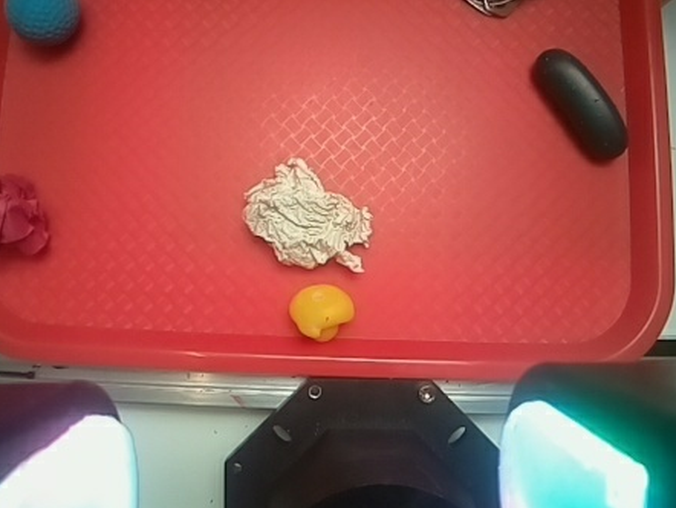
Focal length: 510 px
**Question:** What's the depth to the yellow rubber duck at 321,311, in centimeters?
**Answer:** 26.1 cm

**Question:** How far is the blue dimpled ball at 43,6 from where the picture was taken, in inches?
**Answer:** 10.9 in

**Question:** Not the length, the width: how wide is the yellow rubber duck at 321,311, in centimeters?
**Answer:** 3.1 cm

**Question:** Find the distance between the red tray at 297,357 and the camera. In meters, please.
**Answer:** 0.275 m

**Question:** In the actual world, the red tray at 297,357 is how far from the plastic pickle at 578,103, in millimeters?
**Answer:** 209 mm

